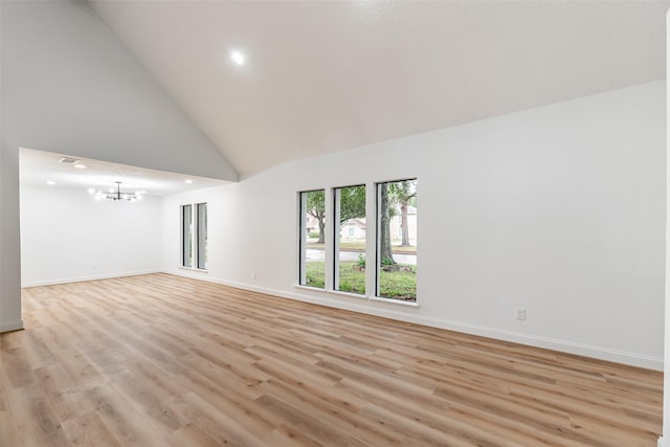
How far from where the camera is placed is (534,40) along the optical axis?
2566 mm

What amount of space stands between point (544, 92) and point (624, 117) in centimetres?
72

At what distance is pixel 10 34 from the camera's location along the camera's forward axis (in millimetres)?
3561

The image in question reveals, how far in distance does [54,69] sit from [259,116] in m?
2.73

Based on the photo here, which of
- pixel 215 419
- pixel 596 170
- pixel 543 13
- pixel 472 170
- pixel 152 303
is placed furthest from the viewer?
pixel 152 303

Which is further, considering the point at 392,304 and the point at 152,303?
the point at 152,303

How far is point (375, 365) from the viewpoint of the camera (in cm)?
263

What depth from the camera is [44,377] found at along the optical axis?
7.91 feet

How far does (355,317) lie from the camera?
13.5 ft

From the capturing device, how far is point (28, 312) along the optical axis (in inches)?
171

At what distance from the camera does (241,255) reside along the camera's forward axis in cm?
620

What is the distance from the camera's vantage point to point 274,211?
5.57 m

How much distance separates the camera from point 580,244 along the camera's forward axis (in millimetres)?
2873

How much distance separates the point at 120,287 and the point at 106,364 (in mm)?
4486

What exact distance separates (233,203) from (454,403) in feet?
18.6

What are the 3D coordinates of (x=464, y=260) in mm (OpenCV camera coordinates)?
(1592, 451, 3494)

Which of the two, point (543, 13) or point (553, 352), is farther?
point (553, 352)

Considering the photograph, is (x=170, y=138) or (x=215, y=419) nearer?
(x=215, y=419)

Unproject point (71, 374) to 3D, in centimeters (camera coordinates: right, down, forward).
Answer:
(-229, 131, 247)

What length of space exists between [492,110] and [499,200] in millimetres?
1039

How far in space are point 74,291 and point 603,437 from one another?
26.7 ft

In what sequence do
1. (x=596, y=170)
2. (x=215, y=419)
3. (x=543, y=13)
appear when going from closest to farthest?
(x=215, y=419), (x=543, y=13), (x=596, y=170)

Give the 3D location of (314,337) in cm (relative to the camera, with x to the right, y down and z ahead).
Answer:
(-24, 134, 334)
